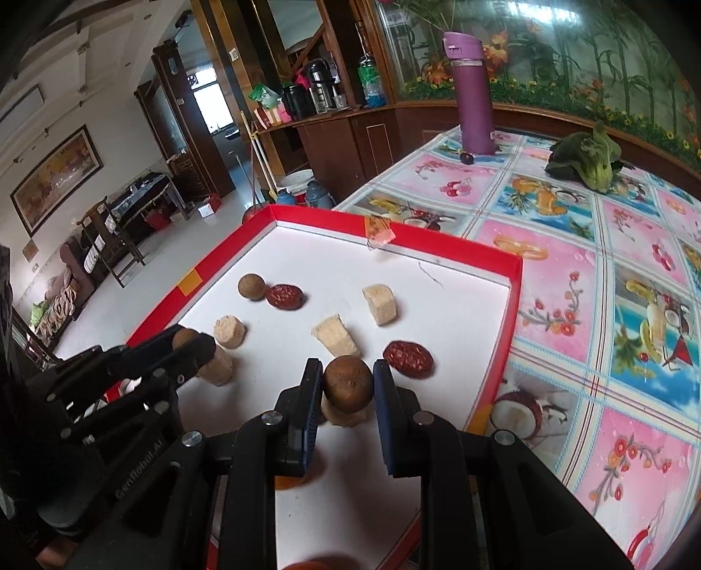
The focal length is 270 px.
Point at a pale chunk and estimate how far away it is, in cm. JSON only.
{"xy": [329, 331], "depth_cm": 15.2}
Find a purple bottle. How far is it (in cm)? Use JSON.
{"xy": [476, 91], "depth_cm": 29.9}
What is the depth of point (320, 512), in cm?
10.5
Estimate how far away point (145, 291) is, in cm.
199.0
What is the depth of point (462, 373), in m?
0.144
